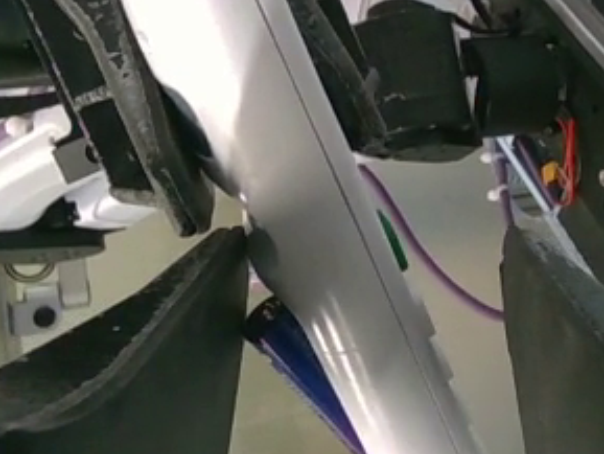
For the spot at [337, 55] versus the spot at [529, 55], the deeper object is the spot at [529, 55].
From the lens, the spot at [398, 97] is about 43 cm away.
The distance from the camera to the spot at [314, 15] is 13 cm.
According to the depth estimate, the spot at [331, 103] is 13 cm from the camera.
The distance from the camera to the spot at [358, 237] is 12 cm.
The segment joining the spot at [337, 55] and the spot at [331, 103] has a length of 1 cm.
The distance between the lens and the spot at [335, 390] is 14 cm.
